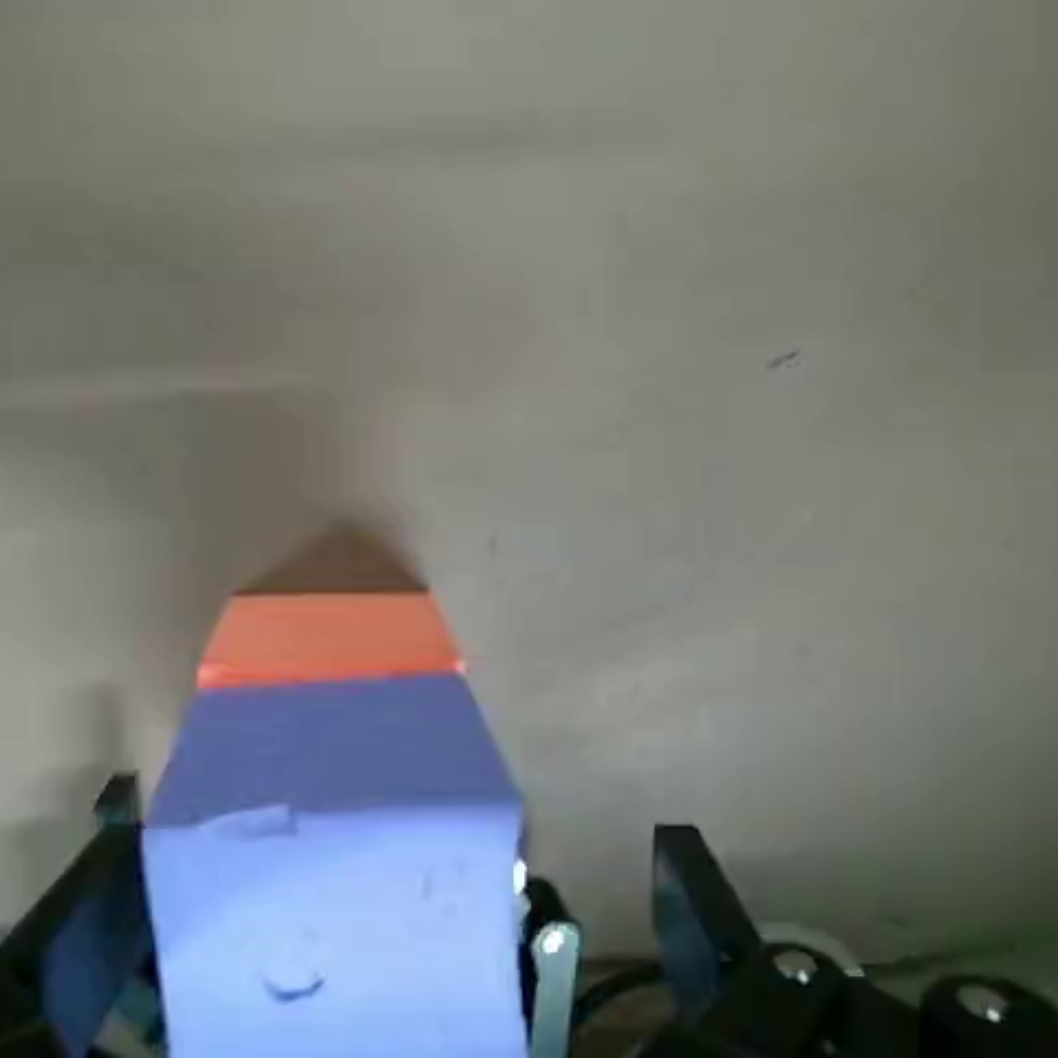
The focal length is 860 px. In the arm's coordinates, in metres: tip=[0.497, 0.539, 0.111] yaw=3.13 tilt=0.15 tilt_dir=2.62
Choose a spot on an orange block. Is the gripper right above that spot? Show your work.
Orange block: pixel (322, 638)
Going straight down, the gripper lands at: (407, 831)
Offset right in the picture: about -0.015 m
Offset up in the picture: about 0.020 m
Picture right, in the arm's axes = (cos(yaw), sin(yaw)) = (cos(3.13), sin(3.13)) = (-1.000, 0.012)
Picture up, in the arm's axes = (-sin(yaw), cos(yaw)) = (-0.012, -1.000)
Move = offset right * picture right + offset up * picture up = -0.015 * (-1.000, 0.012) + 0.020 * (-0.012, -1.000) = (0.015, -0.020) m
Target = tip + move = (0.497, 0.539) + (0.015, -0.020) = (0.512, 0.519) m
Length of the move = sqrt(0.015^2 + (-0.020)^2) = 0.025 m
Lined up (within 0.02 m)? 0.025 >= 0.02, so no
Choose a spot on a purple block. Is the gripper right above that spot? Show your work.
Purple block: pixel (331, 836)
Going straight down, the gripper lands at: (407, 831)
Offset right in the picture: about -0.012 m
Offset up in the picture: about 0.019 m
Picture right, in the arm's axes = (cos(yaw), sin(yaw)) = (cos(3.13), sin(3.13)) = (-1.000, 0.012)
Picture up, in the arm's axes = (-sin(yaw), cos(yaw)) = (-0.012, -1.000)
Move = offset right * picture right + offset up * picture up = -0.012 * (-1.000, 0.012) + 0.019 * (-0.012, -1.000) = (0.012, -0.019) m
Target = tip + move = (0.497, 0.539) + (0.012, -0.019) = (0.509, 0.520) m
Length of the move = sqrt(0.012^2 + (-0.019)^2) = 0.022 m
Lined up (within 0.02 m)? 0.022 >= 0.02, so no
